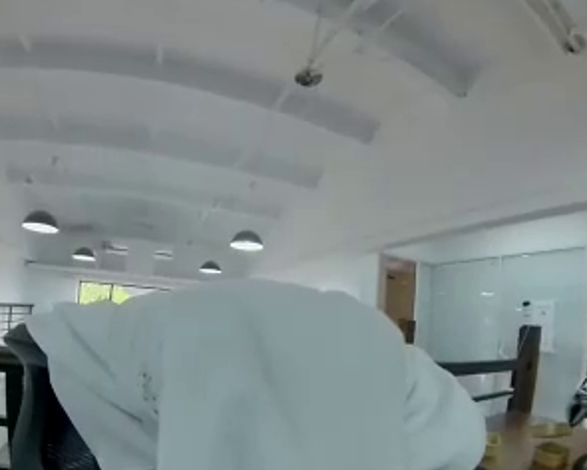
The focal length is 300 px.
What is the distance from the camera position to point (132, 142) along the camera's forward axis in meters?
4.34

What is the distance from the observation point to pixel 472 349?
13.367 ft

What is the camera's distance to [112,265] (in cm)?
667.0

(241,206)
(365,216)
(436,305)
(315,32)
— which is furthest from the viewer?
(241,206)

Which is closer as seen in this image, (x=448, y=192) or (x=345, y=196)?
(x=448, y=192)

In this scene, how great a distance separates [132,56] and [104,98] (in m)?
0.85

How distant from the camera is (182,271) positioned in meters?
7.23

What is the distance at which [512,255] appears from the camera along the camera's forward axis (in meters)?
3.96

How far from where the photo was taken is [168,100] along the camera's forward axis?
3.76 meters

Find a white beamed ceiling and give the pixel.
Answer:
(223, 14)

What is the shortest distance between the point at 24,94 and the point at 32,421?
493.3cm

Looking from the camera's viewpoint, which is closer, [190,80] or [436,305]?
[190,80]

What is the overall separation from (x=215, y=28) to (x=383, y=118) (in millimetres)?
2281

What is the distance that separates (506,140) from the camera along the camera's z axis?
2524 millimetres

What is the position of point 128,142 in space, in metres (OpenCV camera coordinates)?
(-2.488, -1.526, 4.306)

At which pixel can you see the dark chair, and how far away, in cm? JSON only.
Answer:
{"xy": [38, 429], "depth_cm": 16.3}

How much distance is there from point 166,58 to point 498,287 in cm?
525.9

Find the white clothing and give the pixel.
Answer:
[263, 393]

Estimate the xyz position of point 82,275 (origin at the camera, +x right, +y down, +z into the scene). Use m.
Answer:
(-5.325, 0.829, 6.532)

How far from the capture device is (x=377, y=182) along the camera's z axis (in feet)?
13.19
